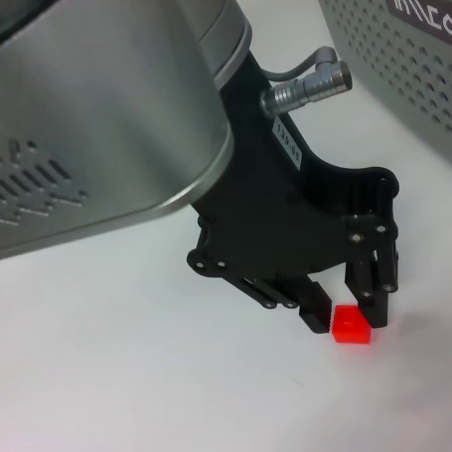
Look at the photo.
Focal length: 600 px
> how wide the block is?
around 1.6 centimetres
